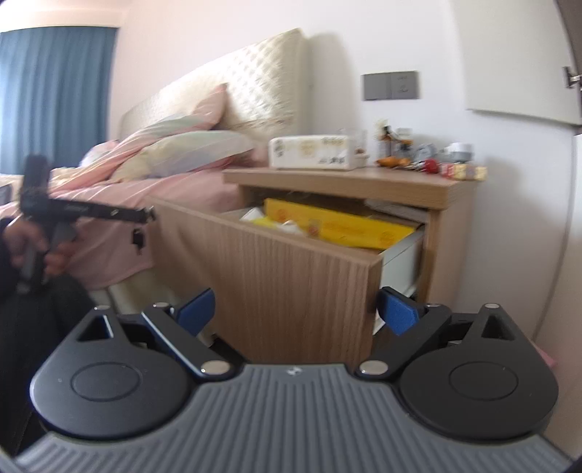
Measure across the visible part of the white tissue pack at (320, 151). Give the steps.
Physical size ≈ 14.6 cm
Endpoints: (268, 151), (354, 152)
Apparent size = √((354 - 268)² + (152 - 151)²) = 86 px
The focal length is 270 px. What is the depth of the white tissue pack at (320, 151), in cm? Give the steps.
Depth = focal length × physical size / apparent size = 270 × 14.6 / 86 = 45.8 cm
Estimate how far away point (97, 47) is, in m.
1.98
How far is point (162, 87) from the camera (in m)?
1.48
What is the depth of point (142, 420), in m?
0.04
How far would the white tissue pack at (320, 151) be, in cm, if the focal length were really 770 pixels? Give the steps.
Depth = focal length × physical size / apparent size = 770 × 14.6 / 86 = 130.7 cm
